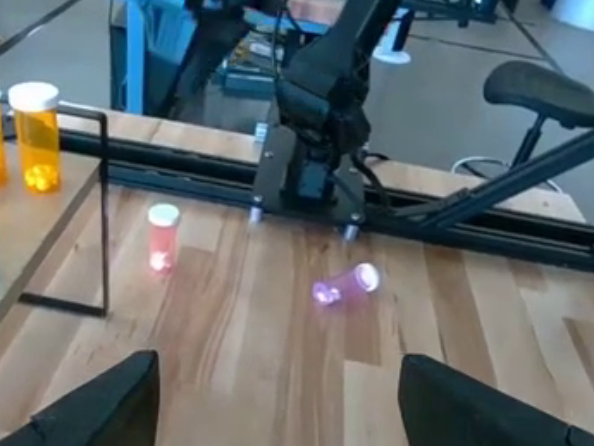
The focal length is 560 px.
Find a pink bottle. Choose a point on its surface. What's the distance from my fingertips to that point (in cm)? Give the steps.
Where the fingertips would meet: pixel (291, 381), depth ~ 11.0 cm
Pink bottle: pixel (360, 279), depth ~ 53.4 cm
Ahead = object depth - fingertip depth = 53.4 - 11.0 = 42.4 cm
Right of the fingertips ~ 10.6 cm
Down from the fingertips ~ -2.3 cm
Straight-line distance = sqrt(ahead**2 + right**2 + down**2) = sqrt(42.4**2 + 10.6**2 + (-2.3)**2) = 43.8 cm
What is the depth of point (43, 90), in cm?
31.8
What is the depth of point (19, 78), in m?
2.820
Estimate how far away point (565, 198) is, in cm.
73.5
